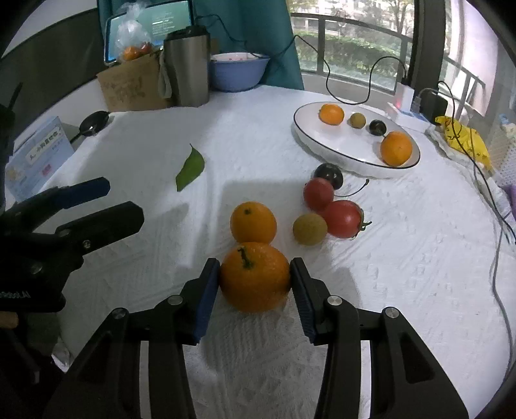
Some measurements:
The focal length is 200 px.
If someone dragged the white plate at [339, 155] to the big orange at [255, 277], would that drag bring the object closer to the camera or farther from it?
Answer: closer
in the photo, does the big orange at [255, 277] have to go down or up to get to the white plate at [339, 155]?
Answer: up
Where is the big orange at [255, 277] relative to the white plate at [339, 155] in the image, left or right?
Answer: left
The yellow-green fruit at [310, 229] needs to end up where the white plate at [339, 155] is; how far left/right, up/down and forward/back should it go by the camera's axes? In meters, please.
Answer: right by 0.042 m, up by 0.066 m, forward by 0.038 m
